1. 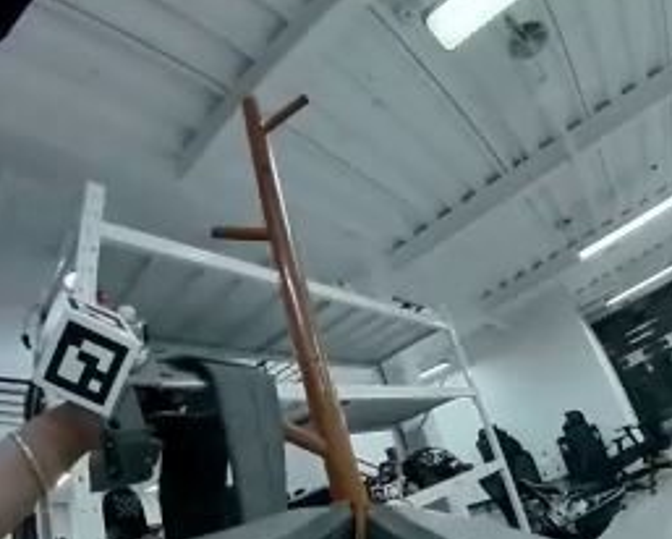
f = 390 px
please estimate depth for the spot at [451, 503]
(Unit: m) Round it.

1.9

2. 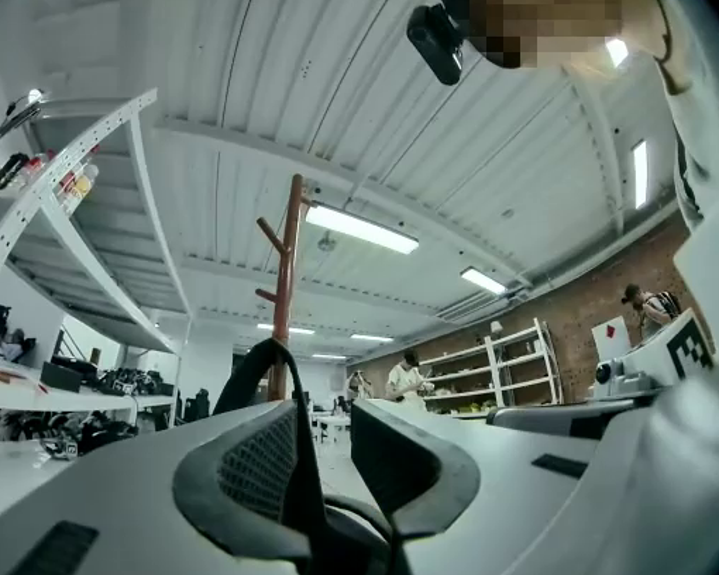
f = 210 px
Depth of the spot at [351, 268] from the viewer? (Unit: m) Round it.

3.1

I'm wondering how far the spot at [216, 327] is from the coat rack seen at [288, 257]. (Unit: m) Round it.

5.7

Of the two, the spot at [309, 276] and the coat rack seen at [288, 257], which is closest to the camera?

coat rack seen at [288, 257]

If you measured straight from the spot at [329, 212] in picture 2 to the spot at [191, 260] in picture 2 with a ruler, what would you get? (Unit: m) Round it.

2.3

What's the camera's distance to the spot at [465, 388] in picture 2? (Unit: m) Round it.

4.3

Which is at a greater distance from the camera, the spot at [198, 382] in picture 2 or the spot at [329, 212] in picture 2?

spot at [198, 382] in picture 2

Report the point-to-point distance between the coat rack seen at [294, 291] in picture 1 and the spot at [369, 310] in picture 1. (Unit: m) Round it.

1.4

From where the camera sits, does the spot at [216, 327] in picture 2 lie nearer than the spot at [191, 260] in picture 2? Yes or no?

no

